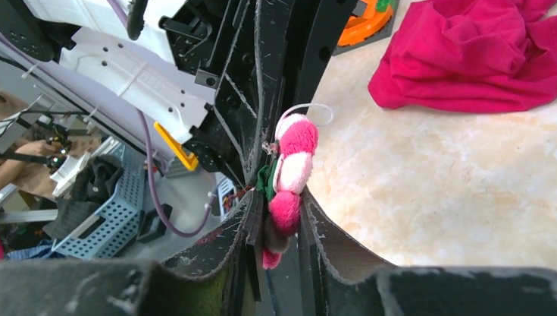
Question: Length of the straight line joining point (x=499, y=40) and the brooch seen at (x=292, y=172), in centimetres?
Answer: The distance is about 33.4 centimetres.

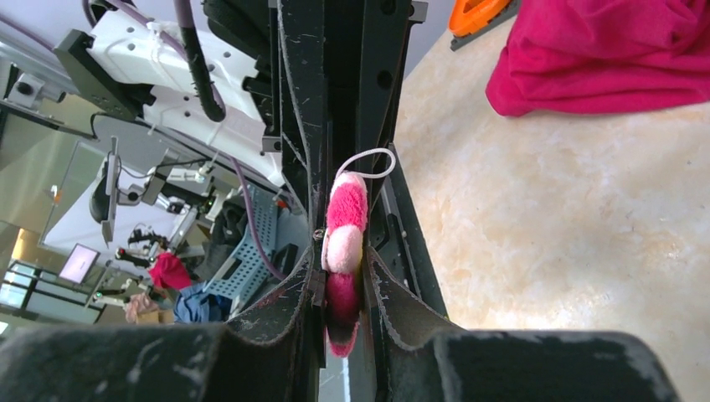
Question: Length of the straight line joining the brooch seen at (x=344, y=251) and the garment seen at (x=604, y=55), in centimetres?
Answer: The distance is about 30.2 centimetres.

